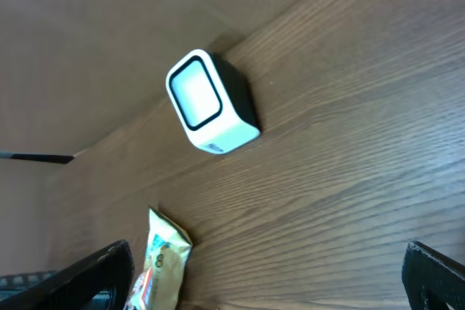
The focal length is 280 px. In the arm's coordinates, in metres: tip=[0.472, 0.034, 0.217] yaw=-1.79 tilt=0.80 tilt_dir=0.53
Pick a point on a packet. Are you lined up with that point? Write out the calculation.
Packet: at (154, 294)
Going straight down, the gripper lands at: (396, 213)
Gap right in the picture: about -0.337 m
Gap up in the picture: about -0.138 m
Picture right, in the arm's axes = (cos(yaw), sin(yaw)) = (cos(-1.79), sin(-1.79)) = (-0.217, -0.976)
Picture up, in the arm's axes = (-sin(yaw), cos(yaw)) = (0.976, -0.217)
Move = gap right * picture right + gap up * picture up = -0.337 * (-0.217, -0.976) + (-0.138) * (0.976, -0.217) = (-0.062, 0.359) m
Goal = tip + move = (0.472, 0.034) + (-0.062, 0.359) = (0.410, 0.393) m
Length of the move = sqrt((-0.062)^2 + 0.359^2) = 0.364 m
Lined up (within 0.02 m)? 0.364 >= 0.02, so no
